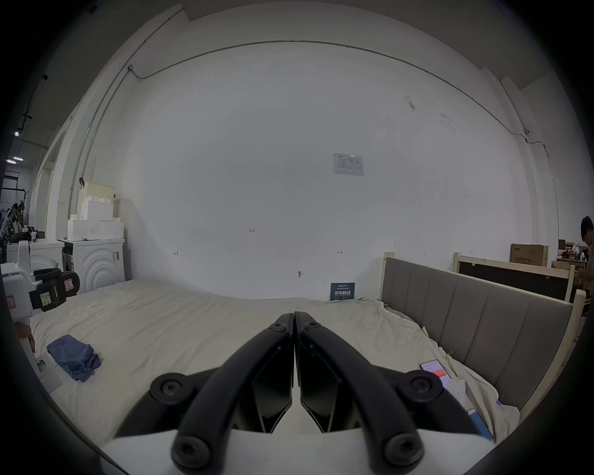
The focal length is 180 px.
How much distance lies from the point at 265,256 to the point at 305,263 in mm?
279

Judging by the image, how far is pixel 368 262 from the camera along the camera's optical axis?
3.873 feet

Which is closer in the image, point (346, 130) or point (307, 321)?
point (307, 321)

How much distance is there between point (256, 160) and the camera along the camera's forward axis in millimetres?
1166

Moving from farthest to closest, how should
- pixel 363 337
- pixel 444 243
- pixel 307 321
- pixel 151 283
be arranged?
pixel 444 243 → pixel 151 283 → pixel 363 337 → pixel 307 321

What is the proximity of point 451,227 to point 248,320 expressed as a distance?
1744 mm

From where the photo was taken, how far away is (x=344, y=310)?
94.7 cm

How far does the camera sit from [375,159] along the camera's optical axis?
1169 millimetres

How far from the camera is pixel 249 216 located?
3.853ft

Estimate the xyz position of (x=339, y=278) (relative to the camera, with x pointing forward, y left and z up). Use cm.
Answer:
(118.2, -29.2, -28.3)

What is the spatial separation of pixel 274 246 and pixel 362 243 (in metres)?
0.612

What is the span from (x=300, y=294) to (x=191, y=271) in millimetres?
841

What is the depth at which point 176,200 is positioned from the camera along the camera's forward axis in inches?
46.14

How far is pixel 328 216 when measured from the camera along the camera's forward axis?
117.6cm

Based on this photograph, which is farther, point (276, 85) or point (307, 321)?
point (276, 85)

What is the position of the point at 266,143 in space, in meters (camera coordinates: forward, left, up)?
(1.163, 0.225, 0.691)

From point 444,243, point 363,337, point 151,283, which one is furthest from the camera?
point 444,243

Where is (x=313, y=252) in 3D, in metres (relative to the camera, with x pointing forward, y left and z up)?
(1.179, -0.110, -0.097)

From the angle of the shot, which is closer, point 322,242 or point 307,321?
point 307,321

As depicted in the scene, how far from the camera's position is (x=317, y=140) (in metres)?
1.164

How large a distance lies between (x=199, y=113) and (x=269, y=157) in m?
0.853

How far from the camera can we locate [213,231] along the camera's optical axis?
1.176 m

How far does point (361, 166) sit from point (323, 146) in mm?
317
